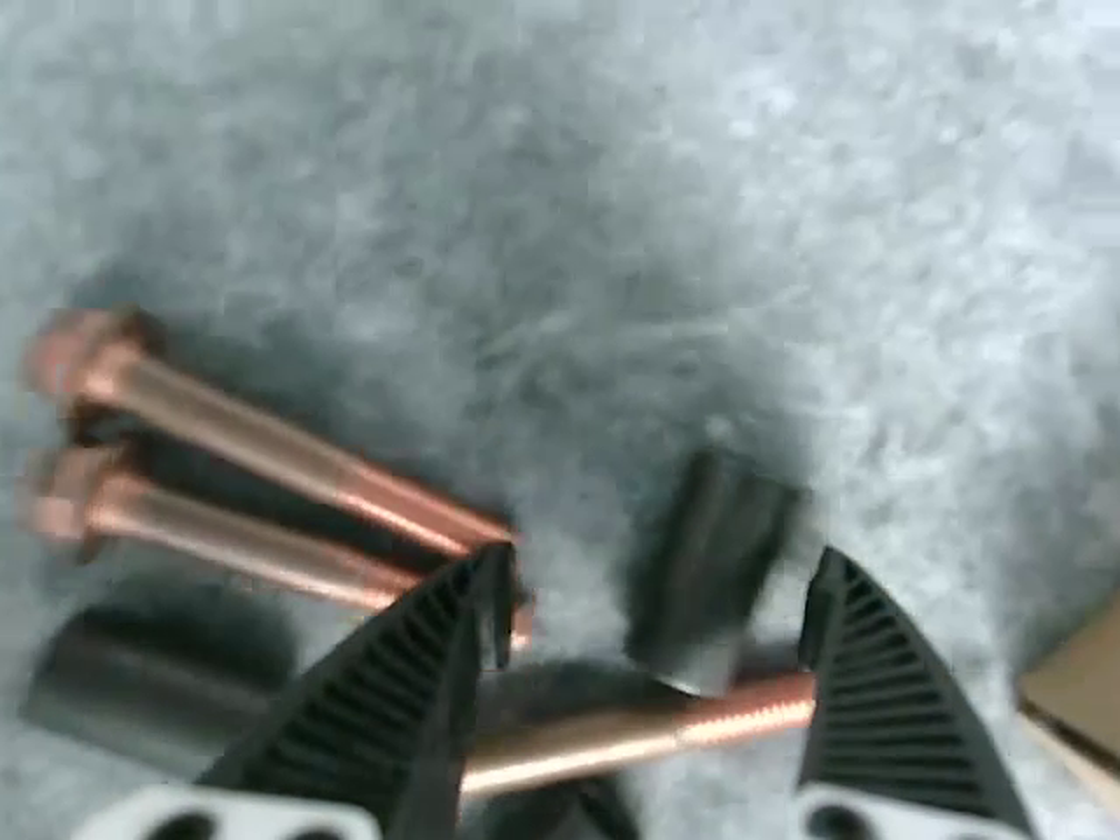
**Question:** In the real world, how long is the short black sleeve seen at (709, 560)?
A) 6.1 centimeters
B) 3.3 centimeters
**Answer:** B

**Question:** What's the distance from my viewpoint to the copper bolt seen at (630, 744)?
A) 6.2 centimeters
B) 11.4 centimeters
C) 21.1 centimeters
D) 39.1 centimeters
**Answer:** B

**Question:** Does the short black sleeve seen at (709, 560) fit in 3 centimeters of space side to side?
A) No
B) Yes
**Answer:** B

